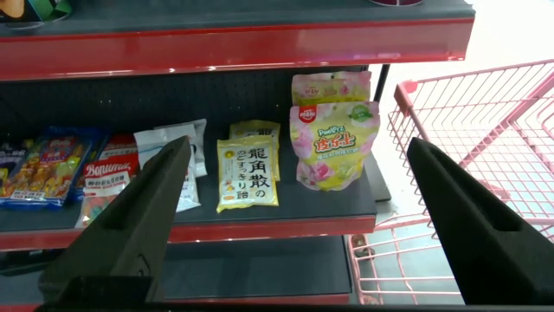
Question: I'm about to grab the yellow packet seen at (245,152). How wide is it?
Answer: 12.1cm.

